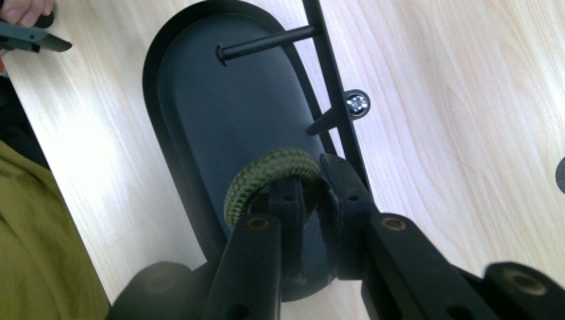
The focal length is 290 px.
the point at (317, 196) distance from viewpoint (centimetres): 9
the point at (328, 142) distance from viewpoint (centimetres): 29
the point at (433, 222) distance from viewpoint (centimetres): 31
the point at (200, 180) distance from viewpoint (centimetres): 30
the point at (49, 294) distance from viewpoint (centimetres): 34
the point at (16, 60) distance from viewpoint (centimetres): 30
